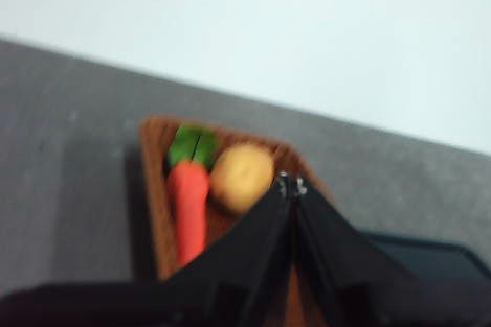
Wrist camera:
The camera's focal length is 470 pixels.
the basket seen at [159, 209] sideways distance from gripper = left: 4 inches
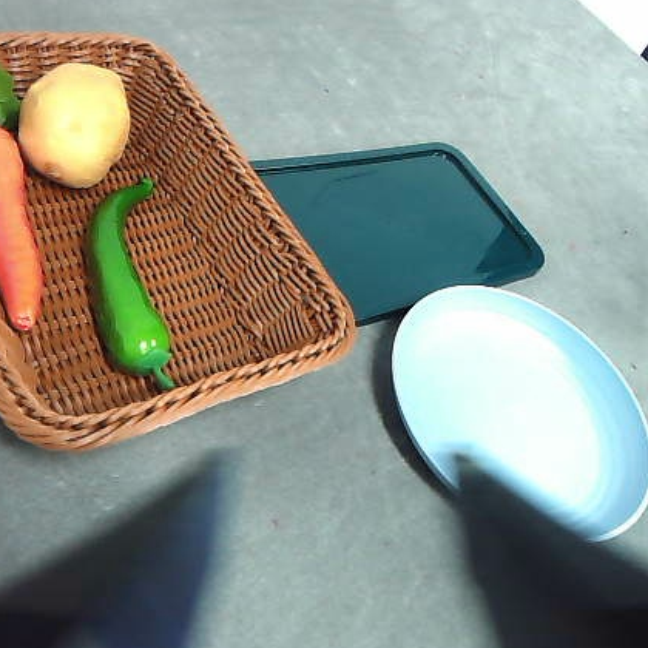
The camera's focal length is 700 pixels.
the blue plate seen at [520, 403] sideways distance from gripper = right: 5 inches
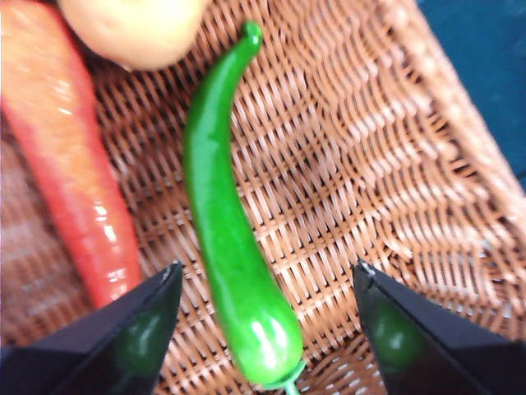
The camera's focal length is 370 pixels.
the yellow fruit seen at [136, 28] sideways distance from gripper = left: 2 inches
